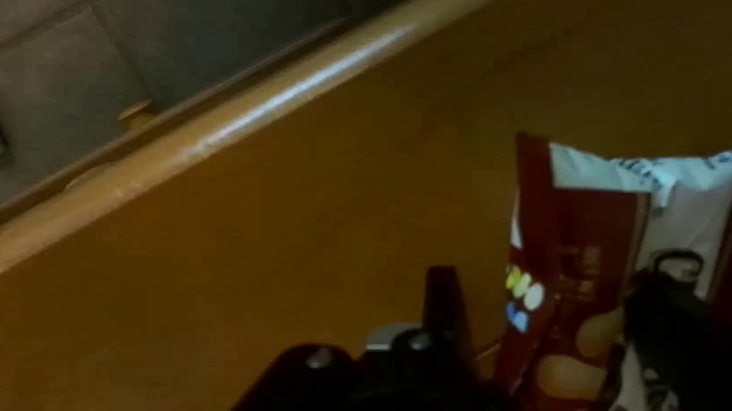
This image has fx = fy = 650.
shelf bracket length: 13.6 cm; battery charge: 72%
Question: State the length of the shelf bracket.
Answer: The shelf bracket is 13.6 cm long.

Question: Could you estimate how far the point at (x=594, y=120) is from the camera, in cm?
Answer: 16.1 centimeters.

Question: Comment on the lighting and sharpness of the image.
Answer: Dim and rather blurry.

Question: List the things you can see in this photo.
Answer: A brown and white snack packet, a wooden surface with a pale edge, dark gripper parts and a grey tiled floor.

Question: The point at (x=69, y=73) vs the brown packet at pixel (x=580, y=254), which is nearer the lens?
Answer: The brown packet at pixel (x=580, y=254).

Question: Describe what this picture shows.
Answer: A dark gripper reaches over a brown wooden surface with a red-brown and white packet at the right, and a grey tiled floor shows beyond the surface's edge.

Question: Measure how far the point at (x=69, y=73) and the brown packet at pixel (x=580, y=254) are from each other. Give it in cm.
Answer: 100.1 centimeters.

Question: What's the camera's distance to the point at (x=288, y=329), in cm?
Answer: 16.7 centimeters.

